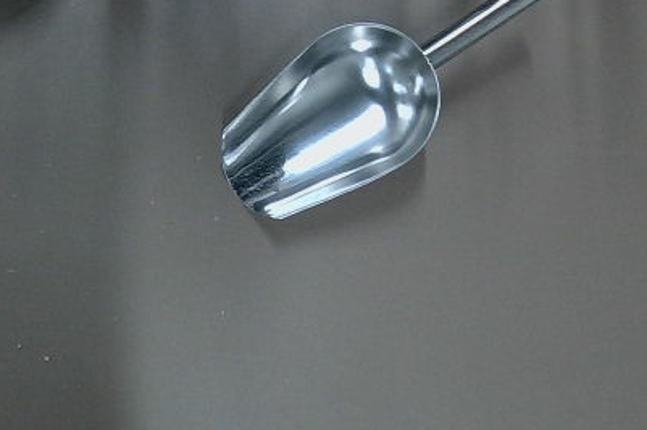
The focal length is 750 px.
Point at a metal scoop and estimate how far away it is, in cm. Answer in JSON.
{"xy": [341, 124], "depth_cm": 48.2}
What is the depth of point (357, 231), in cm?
49.9
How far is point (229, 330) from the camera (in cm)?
49.0
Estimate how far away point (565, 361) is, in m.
0.498
